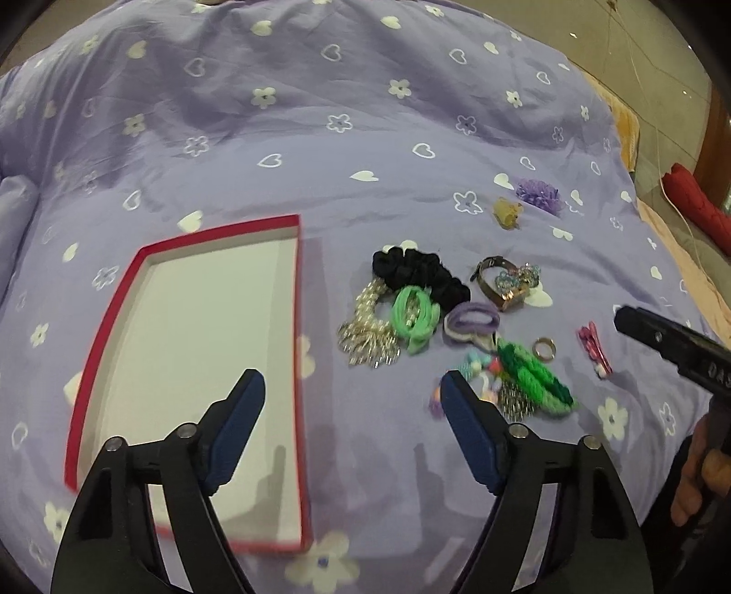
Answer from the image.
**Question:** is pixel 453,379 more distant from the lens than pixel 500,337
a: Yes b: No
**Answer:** b

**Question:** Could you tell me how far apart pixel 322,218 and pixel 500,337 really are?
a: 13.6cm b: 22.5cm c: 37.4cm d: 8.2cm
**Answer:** b

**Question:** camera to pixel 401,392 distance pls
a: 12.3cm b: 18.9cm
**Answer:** b

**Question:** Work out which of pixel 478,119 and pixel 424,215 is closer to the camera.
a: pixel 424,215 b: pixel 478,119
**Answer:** a

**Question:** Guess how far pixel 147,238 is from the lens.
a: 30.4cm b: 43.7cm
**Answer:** a

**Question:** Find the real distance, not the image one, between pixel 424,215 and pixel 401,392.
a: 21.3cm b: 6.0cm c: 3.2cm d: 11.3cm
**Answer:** a

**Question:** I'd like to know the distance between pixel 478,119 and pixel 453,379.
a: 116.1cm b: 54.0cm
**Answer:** b

